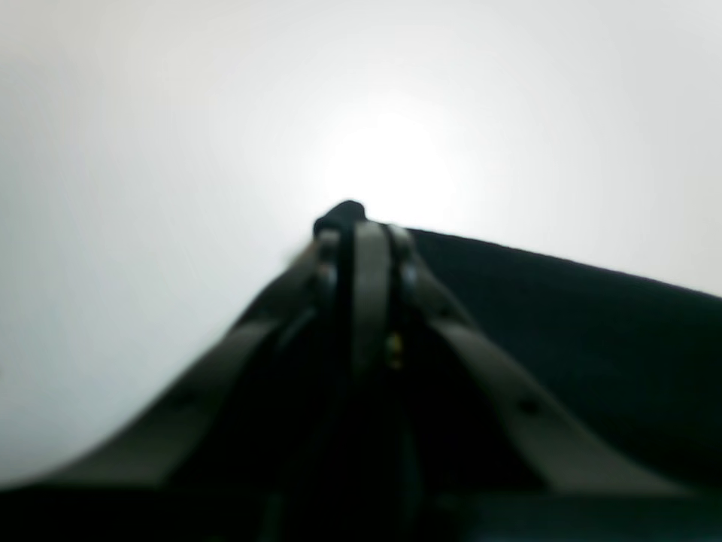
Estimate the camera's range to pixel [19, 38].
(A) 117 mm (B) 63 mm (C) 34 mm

(A)

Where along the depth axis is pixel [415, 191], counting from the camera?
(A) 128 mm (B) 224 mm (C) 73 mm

(A)

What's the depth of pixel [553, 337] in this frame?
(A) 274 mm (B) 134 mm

(B)

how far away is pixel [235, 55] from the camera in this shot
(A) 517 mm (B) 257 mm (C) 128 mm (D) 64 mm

(C)

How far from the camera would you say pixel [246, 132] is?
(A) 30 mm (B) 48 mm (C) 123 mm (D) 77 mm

(C)

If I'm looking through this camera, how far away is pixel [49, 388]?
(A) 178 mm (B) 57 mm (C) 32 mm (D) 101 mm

(D)

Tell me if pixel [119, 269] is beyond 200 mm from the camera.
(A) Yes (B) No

(B)

